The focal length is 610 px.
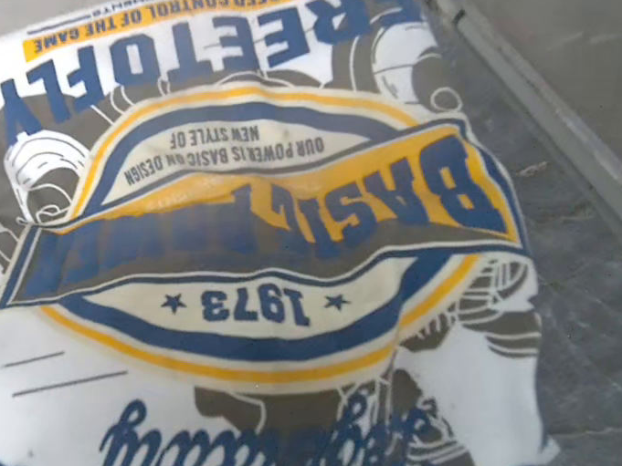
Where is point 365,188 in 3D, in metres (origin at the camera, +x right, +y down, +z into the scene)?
(0.016, -0.015, 0.246)

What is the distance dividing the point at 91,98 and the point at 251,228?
3.58 inches

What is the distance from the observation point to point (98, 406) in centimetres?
17.9

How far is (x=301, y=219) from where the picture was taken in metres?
0.234

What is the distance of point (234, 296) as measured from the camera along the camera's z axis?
0.678ft

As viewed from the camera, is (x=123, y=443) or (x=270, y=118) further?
(x=270, y=118)

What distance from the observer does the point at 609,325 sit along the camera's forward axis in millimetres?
307

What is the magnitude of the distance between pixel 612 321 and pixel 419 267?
11.6cm

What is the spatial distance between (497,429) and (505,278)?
0.043 meters

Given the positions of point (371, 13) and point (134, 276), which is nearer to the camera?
point (134, 276)

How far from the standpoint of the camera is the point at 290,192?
0.795ft

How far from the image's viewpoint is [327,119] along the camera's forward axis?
0.262 metres

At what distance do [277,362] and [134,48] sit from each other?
141mm

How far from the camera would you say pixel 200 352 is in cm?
19.3

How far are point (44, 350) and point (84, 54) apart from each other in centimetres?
13.3

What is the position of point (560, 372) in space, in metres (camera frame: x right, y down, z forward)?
(0.087, 0.050, 0.295)

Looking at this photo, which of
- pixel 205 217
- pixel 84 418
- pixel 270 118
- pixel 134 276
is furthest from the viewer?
pixel 270 118

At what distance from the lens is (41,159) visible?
0.250 m

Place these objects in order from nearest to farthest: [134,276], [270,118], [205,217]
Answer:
[134,276], [205,217], [270,118]

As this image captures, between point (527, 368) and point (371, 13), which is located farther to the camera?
point (371, 13)

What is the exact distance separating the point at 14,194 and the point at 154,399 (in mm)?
119

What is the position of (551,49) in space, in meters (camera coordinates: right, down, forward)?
(0.117, -0.093, 0.403)

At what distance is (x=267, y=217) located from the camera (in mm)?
231
